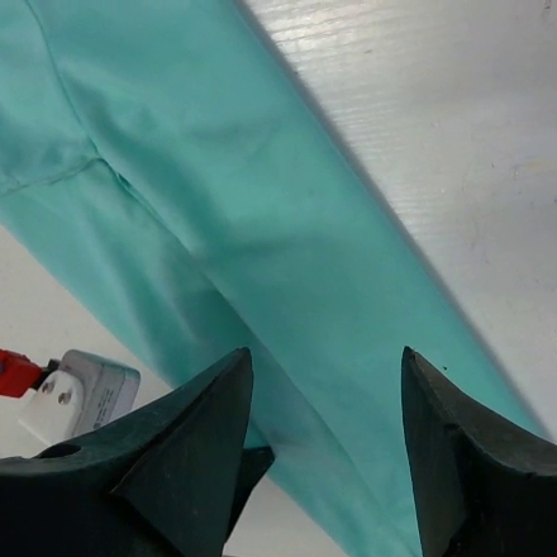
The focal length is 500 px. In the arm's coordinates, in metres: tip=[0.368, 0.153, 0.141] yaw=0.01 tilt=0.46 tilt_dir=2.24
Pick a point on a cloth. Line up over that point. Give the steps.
Cloth: pixel (136, 136)
Where the gripper would land: (407, 219)
Gap right in the picture ≈ -0.151 m
Gap up in the picture ≈ 0.036 m
Picture right, in the arm's axes = (cos(yaw), sin(yaw)) = (cos(0.01), sin(0.01)) = (1.000, 0.010)
Picture up, in the arm's axes = (-sin(yaw), cos(yaw)) = (-0.010, 1.000)
Move = gap right × picture right + gap up × picture up = -0.151 × (1.000, 0.010) + 0.036 × (-0.010, 1.000) = (-0.151, 0.034) m
New position = tip + move = (0.368, 0.153) + (-0.151, 0.034) = (0.217, 0.187) m
Length of the move = √((-0.151)² + 0.034²) = 0.155 m
Lined up before moving (within 0.02 m)? 0.155 ≥ 0.02, so no
